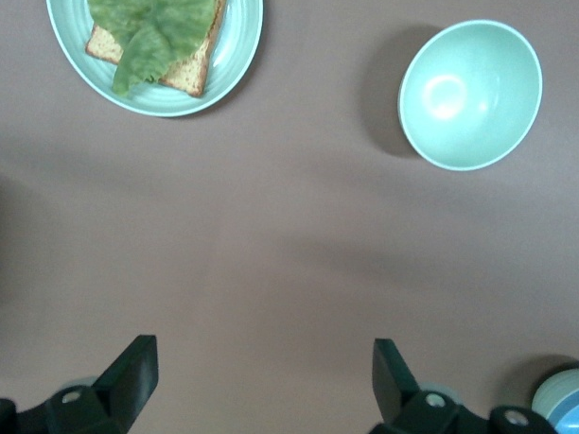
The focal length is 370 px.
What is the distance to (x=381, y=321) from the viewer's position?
47.2 cm

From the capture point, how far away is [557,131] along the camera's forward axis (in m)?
0.412

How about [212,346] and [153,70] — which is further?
[212,346]

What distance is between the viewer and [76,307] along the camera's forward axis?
0.454 m

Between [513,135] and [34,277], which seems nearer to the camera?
[513,135]

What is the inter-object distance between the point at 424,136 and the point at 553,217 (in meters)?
0.206

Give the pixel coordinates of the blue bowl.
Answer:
(576, 425)

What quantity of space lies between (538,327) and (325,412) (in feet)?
1.016

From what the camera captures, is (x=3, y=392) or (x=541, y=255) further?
(x=3, y=392)

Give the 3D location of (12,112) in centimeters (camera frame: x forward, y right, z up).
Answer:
(38.7, -29.5, 11.1)

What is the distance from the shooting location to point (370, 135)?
15.98 inches

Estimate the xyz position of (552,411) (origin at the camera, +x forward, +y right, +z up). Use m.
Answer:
(0.459, 0.333, -0.246)

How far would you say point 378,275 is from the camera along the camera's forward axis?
1.488 feet

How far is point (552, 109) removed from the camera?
40.5cm

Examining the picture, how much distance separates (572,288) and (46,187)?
0.654 m

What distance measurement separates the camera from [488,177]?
424 mm

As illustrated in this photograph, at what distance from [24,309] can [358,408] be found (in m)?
0.459

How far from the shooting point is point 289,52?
380 mm
